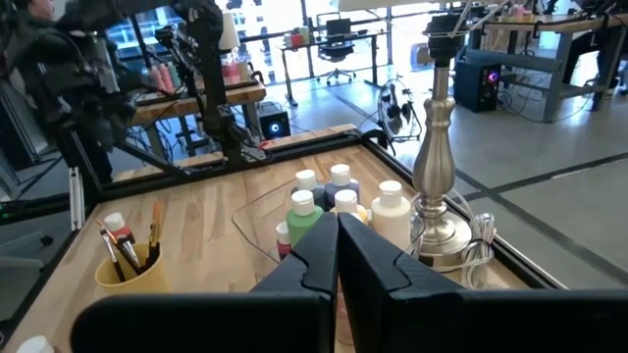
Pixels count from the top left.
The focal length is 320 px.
Along the viewing direction, how far away is pixel (475, 38)? No need to be exact. Use a full sentence. The distance from the camera to pixel (475, 38) is 353 cm.
Quick one: depth of pixel (233, 65)? No need to be exact. Use a full sentence. Pixel (233, 65) appears at a camera distance of 203 cm.
From the camera, how far is pixel (519, 86)? No need to be exact. Use a full sentence. Looking through the camera, pixel (519, 86) is about 328 cm away.
What's the spatial distance between pixel (169, 271) and pixel (596, 180)? No need to be exact. Use a full sentence. Taking depth into account, pixel (169, 271) and pixel (596, 180) are 255 cm apart.
How far back from the lens is pixel (511, 105)? No need to be exact. Use a full sentence. From the lens, pixel (511, 105) is about 333 cm away.
What's the camera's distance to pixel (27, 173)? No need to be exact. Use a full sentence. Looking through the camera, pixel (27, 173) is about 297 cm away.
